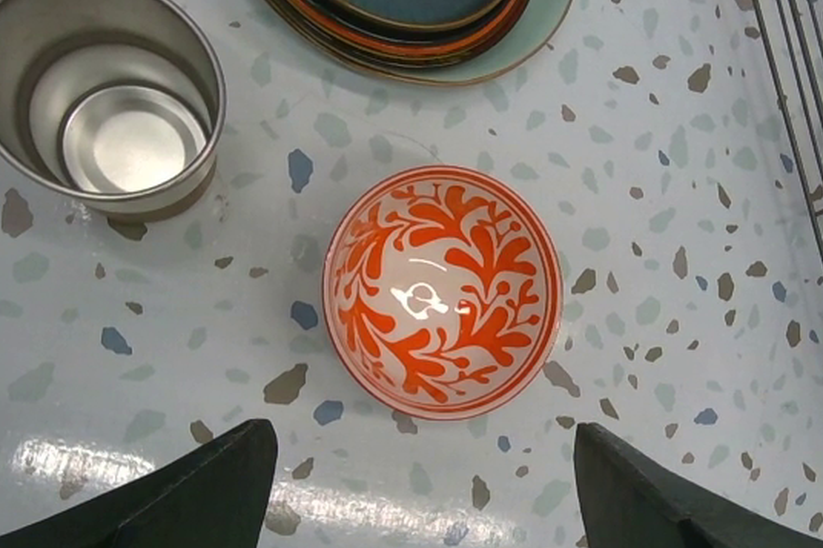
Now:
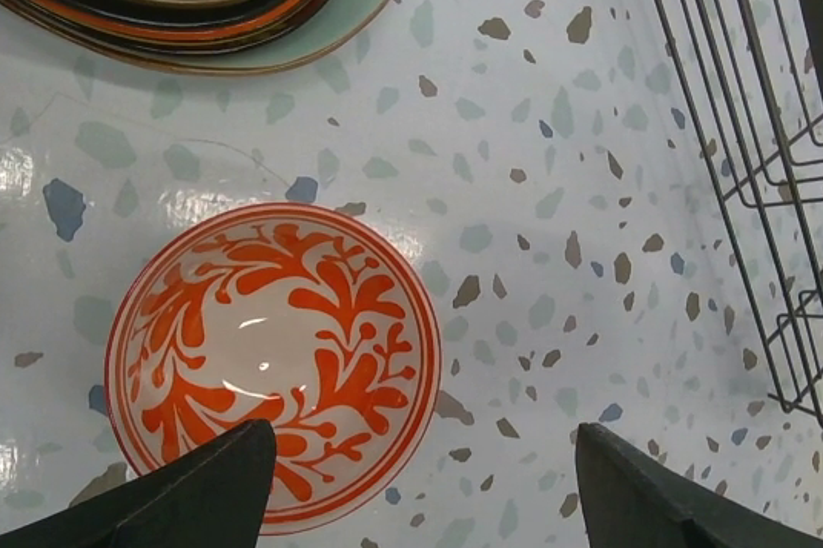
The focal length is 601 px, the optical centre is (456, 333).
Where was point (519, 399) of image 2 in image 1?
[622, 385]
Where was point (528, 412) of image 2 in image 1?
[629, 398]
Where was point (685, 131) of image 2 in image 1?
[792, 175]
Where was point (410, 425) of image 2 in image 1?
[531, 360]
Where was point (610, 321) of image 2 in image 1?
[711, 332]
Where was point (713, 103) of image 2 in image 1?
[817, 154]
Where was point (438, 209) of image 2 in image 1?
[567, 210]
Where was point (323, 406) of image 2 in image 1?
[460, 344]
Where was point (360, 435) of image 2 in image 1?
[488, 367]
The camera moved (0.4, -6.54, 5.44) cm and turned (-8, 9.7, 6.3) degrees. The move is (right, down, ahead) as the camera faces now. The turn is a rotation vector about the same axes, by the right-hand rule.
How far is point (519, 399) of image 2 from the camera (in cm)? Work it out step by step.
In image 1: (622, 385)
Lens distortion: small
Without the rotation = (622, 385) rotated by (8, -9.7, -6.3) degrees = (516, 288)
Disparity in y = 288 - 399 = -111 px
Pixels from centre = 288 - 333 = -45 px
Depth = (focal length · move down - pixels from centre · move ahead) / disparity = (601 · (-6.54) - (-45) · 5.44) / (-111) = (-3930.54 - (-244.8)) / (-111) = -3685.74 / (-111) = 33.2 cm
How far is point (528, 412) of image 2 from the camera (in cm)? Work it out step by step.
In image 1: (629, 398)
Lens distortion: small
Without the rotation = (629, 398) rotated by (8, -9.7, -6.3) degrees = (524, 300)
Disparity in y = 300 - 412 = -112 px
Pixels from centre = 300 - 333 = -33 px
Depth = (focal length · move down - pixels from centre · move ahead) / disparity = (601 · (-6.54) - (-33) · 5.44) / (-112) = (-3930.54 - (-179.52)) / (-112) = -3751.02 / (-112) = 33.5 cm
